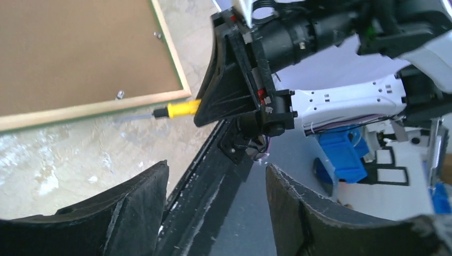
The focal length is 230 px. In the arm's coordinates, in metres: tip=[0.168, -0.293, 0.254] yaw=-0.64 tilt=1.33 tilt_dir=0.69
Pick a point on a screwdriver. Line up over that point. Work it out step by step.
Screwdriver: pixel (185, 109)
Where the gripper would land: (96, 195)
Error right in the picture ≈ 0.038 m
Error up in the picture ≈ 0.094 m
Picture right, in the arm's axes = (cos(yaw), sin(yaw)) = (cos(-0.64), sin(-0.64)) = (0.802, -0.597)
Picture up, in the arm's axes = (-sin(yaw), cos(yaw)) = (0.597, 0.802)
Move = error right × picture right + error up × picture up = 0.038 × (0.802, -0.597) + 0.094 × (0.597, 0.802) = (0.087, 0.053) m
New position = tip + move = (0.168, -0.293) + (0.087, 0.053) = (0.255, -0.240) m
Length of the move = √(0.087² + 0.053²) = 0.102 m
Already lined up (within 0.02 m)? 0.102 ≥ 0.02, so no
